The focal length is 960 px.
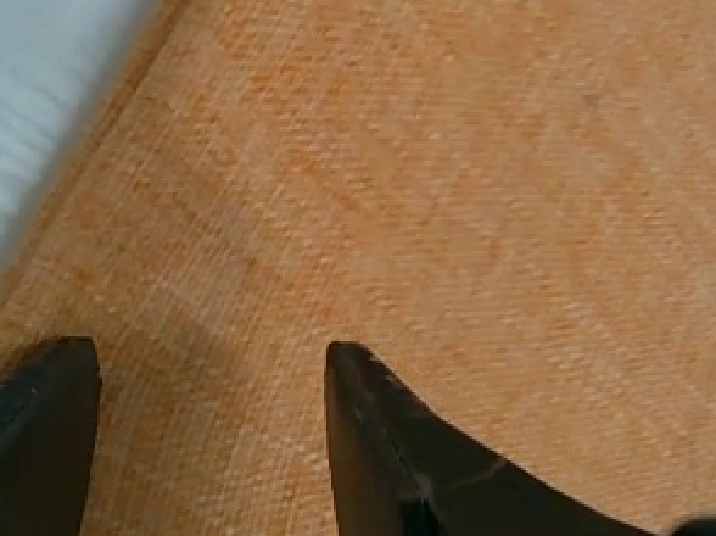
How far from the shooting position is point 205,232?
5.97 inches

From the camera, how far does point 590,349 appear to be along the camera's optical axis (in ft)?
0.703

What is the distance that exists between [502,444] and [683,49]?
102 mm

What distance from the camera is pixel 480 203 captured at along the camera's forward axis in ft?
0.632

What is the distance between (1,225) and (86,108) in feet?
0.080

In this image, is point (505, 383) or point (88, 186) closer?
point (88, 186)

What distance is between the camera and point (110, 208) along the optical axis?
14.1cm

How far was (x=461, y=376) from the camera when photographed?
0.626 feet

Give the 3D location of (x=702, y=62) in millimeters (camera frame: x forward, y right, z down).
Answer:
(232, 80, -48)

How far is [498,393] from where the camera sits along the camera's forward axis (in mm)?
197

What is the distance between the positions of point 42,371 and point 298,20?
0.241 feet

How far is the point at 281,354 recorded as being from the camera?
0.163 metres

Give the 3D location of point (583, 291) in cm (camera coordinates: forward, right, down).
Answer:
(21.3, 4.8, 0.5)

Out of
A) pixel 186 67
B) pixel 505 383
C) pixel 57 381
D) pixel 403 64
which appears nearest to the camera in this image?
pixel 57 381

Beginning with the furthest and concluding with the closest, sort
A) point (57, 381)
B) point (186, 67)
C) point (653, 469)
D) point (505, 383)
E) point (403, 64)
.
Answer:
point (653, 469)
point (505, 383)
point (403, 64)
point (186, 67)
point (57, 381)

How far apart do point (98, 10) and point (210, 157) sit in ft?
0.108

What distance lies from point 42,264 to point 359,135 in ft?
0.203

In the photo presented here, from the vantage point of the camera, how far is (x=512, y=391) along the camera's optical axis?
0.200m

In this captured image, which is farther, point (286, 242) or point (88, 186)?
point (286, 242)

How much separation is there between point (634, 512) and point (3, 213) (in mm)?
154

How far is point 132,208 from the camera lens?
0.143m

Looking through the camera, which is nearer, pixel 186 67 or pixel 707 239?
pixel 186 67

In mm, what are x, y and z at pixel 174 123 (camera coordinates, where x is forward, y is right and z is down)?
(146, -29, -23)
